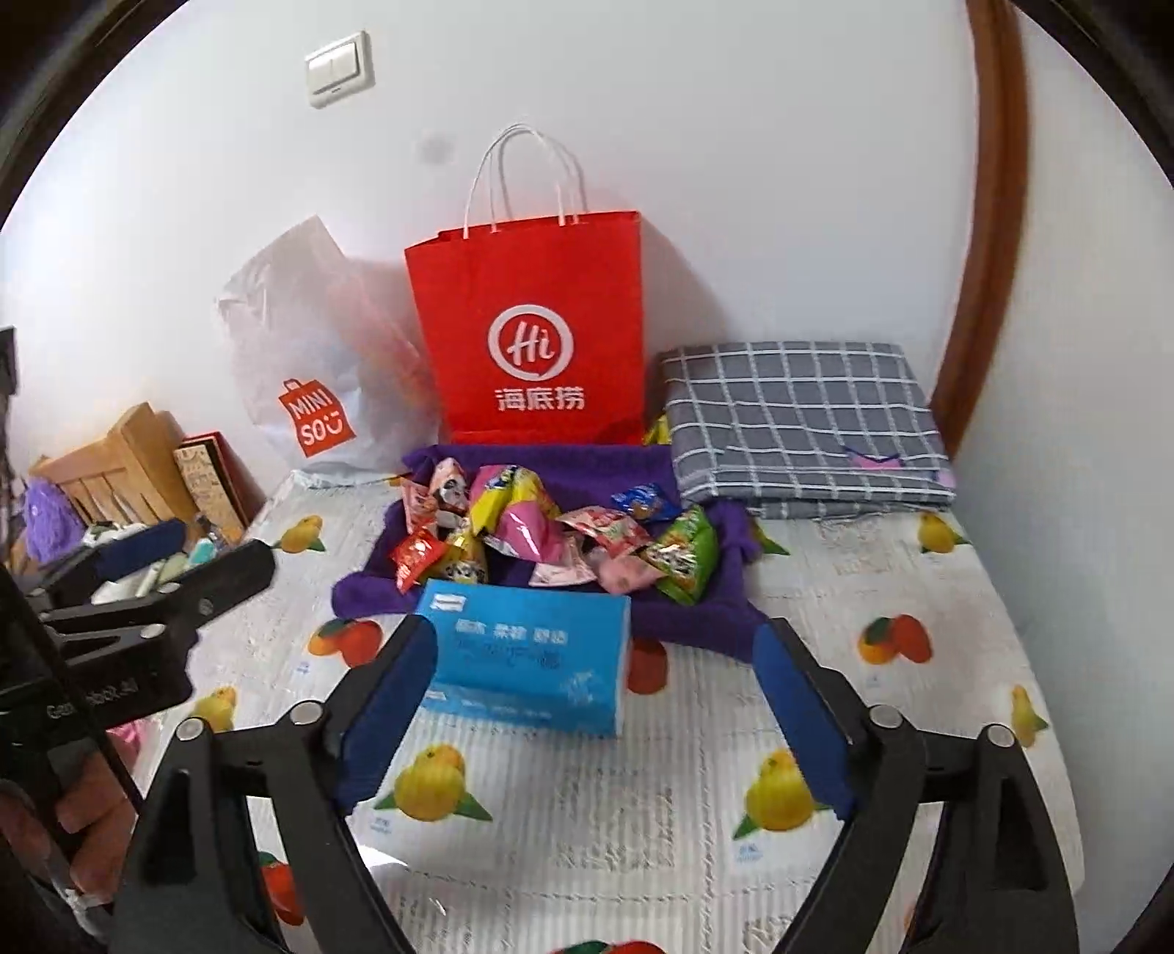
Q: will need to grip the green packet @ <682, 551>, how wide is it
Use centimeters. Reply in plain English.
A: Just about 6.7 cm.
Q: Which is nearer to the camera, would you say: the blue packet @ <646, 501> or the blue tissue pack @ <523, 657>? Reply in plain English.
A: The blue tissue pack is nearer the lens.
